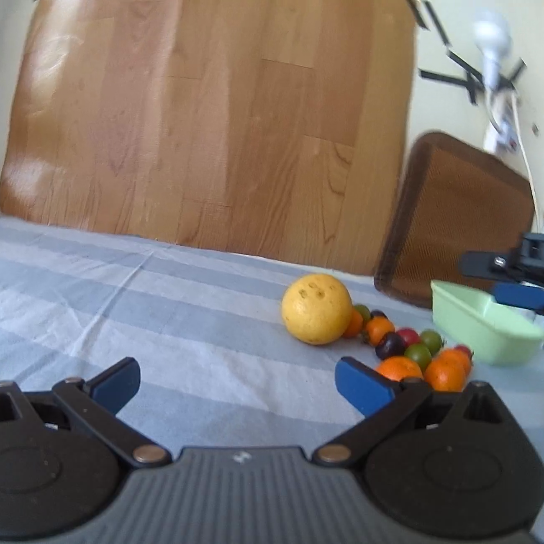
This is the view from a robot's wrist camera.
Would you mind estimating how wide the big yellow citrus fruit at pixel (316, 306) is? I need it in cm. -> Around 6.3 cm
